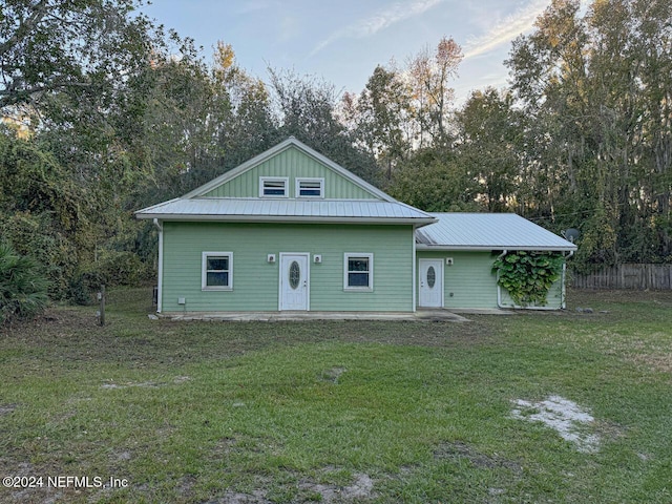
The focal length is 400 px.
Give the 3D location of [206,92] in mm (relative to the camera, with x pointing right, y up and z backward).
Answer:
(-4144, 5083, -12906)

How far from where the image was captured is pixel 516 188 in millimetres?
25484

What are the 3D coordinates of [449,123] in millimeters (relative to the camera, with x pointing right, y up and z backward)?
(8445, 9534, -29938)

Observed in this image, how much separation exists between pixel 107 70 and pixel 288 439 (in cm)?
1051

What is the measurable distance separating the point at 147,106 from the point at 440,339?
9.20m

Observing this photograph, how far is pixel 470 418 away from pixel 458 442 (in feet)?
2.02

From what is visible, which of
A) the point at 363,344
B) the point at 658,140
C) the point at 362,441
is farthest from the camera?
the point at 658,140

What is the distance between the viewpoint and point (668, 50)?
67.5 feet

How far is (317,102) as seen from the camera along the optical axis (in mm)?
23562

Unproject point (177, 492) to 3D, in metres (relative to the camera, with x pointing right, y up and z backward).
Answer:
(-1.05, -1.60, -2.68)

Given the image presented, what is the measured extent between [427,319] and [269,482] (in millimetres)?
8805

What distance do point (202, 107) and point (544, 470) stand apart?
44.7ft

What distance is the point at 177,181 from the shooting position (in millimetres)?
22234

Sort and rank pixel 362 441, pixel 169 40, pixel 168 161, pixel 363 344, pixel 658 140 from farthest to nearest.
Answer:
pixel 658 140
pixel 168 161
pixel 169 40
pixel 363 344
pixel 362 441

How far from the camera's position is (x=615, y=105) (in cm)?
2186

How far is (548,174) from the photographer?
78.4ft

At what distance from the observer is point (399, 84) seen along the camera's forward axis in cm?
2969

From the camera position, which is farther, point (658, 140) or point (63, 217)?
point (658, 140)

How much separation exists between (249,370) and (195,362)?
106 cm

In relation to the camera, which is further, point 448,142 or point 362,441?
point 448,142

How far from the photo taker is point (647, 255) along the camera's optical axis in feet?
71.1

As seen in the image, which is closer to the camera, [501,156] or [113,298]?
[113,298]

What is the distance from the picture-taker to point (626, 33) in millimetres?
21031
